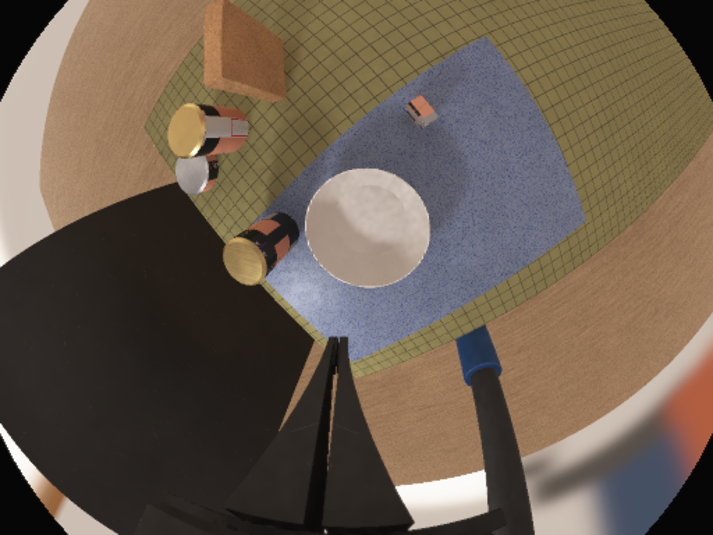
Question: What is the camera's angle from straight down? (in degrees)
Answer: 29°

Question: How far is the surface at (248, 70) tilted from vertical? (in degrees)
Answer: 0°

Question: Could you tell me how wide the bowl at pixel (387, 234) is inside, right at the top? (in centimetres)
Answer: 15.7 centimetres

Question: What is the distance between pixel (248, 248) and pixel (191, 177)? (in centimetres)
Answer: 20.5 centimetres

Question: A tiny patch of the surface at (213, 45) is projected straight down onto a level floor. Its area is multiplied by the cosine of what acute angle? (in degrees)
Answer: 1°

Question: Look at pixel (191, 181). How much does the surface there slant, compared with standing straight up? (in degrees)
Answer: 90°

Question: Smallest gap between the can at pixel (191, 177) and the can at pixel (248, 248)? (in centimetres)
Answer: 11.8 centimetres

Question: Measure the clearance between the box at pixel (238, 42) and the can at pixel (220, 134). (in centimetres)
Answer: 4.6 centimetres

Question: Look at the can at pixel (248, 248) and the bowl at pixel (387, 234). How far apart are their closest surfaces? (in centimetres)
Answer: 3.4 centimetres

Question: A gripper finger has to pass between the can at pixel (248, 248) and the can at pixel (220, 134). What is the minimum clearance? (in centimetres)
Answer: 12.2 centimetres

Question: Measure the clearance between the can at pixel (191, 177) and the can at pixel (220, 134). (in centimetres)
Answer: 1.3 centimetres

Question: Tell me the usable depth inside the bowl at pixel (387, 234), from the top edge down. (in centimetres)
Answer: 5.2 centimetres

